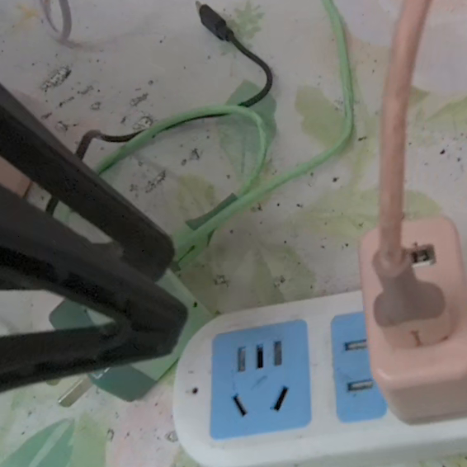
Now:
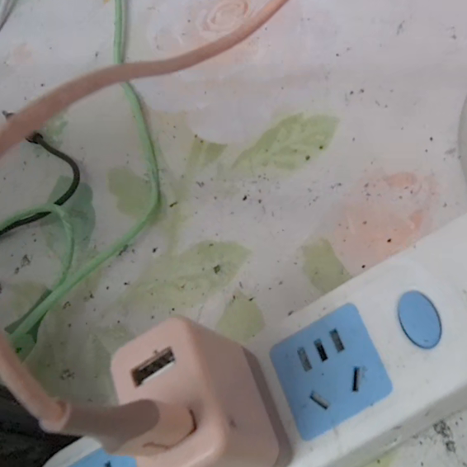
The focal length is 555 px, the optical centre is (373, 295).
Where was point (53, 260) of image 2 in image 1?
[224, 161]
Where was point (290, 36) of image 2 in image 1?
out of view
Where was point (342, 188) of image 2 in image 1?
out of view
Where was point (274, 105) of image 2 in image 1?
out of view
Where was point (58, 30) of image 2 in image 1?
out of view
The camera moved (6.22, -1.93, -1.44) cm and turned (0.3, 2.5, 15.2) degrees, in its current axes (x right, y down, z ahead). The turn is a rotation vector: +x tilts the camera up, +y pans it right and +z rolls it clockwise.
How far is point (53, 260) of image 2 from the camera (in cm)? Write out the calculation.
In image 1: (224, 161)
Lens distortion: small, but non-square pixels can throw off triangulation
Depth: about 26.9 cm
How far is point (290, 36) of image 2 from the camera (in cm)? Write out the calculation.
In image 1: out of view, so can't triangulate
Depth: about 28.0 cm
